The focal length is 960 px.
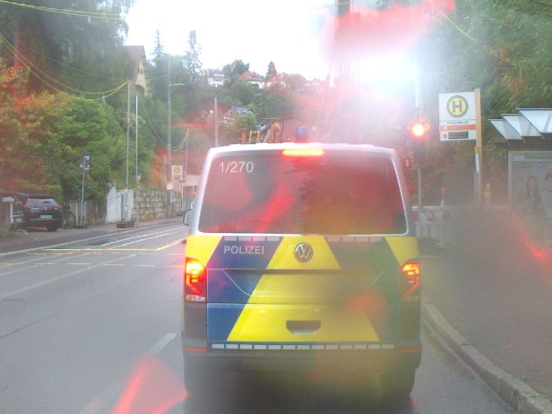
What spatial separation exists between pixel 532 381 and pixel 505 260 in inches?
533

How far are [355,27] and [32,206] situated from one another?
2781 cm

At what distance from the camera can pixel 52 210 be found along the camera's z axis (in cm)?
3647

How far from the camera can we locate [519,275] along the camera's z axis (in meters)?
17.0

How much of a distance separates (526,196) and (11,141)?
1585cm

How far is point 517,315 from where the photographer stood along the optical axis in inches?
470

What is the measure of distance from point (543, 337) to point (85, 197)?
3219 centimetres

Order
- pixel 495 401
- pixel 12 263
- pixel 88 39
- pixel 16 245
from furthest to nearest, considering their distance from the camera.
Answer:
1. pixel 88 39
2. pixel 16 245
3. pixel 12 263
4. pixel 495 401

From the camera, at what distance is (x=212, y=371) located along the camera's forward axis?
23.0 ft

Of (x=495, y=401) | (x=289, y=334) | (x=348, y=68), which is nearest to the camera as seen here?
(x=289, y=334)

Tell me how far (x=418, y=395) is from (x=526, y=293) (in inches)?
281

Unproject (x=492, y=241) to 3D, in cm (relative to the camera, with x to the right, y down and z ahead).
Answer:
(515, 78, 2293)

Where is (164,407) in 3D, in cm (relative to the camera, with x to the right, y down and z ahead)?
(-81, 138, 700)

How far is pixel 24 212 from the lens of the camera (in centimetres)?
3514

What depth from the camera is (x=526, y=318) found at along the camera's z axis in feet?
38.0

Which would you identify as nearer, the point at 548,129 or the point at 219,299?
the point at 219,299

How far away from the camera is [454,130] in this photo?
19130mm

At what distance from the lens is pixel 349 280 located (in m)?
7.02

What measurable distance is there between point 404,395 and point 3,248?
20595 millimetres

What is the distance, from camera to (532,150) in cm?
1901

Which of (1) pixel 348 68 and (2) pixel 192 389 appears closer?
(2) pixel 192 389

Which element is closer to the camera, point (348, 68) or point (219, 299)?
point (219, 299)

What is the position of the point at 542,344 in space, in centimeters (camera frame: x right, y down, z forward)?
(274, 134, 989)
